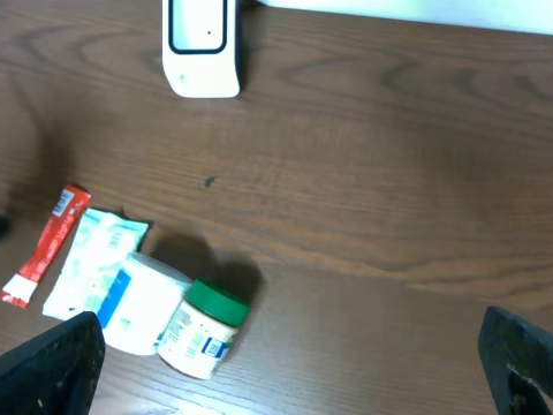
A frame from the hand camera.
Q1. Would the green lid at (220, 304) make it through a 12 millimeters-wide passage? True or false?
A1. False

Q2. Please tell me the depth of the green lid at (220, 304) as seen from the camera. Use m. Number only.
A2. 0.38

